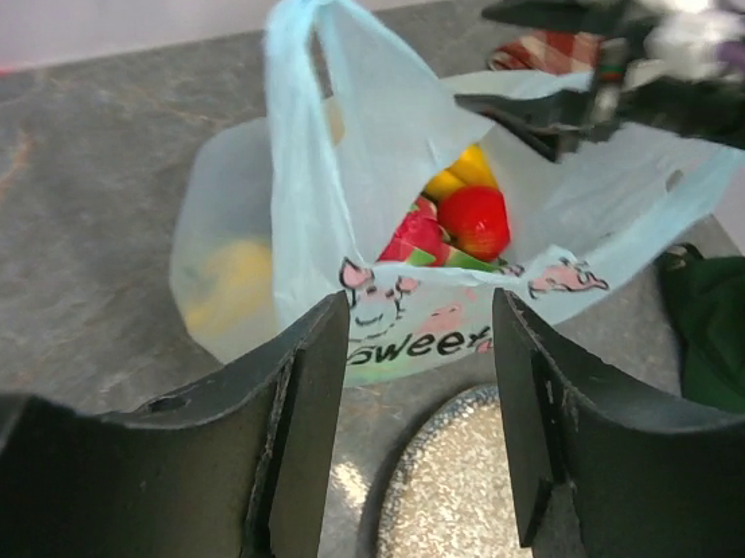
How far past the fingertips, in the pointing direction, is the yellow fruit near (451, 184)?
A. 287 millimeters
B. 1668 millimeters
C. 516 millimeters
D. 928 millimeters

A

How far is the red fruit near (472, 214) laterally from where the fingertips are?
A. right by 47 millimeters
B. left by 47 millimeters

A

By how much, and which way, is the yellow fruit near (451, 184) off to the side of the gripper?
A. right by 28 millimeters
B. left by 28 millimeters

A

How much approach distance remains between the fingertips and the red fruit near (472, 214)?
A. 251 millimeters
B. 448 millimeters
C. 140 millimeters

A

